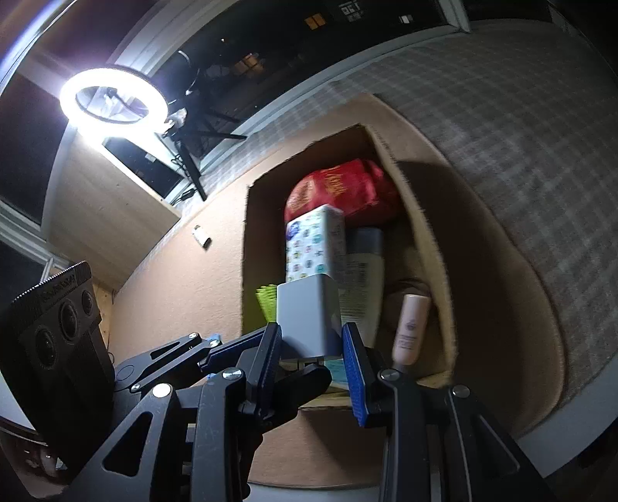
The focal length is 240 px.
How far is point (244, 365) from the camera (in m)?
0.088
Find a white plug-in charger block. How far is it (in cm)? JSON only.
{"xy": [308, 302], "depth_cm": 12.8}
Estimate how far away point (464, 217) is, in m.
0.193
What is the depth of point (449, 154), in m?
0.226
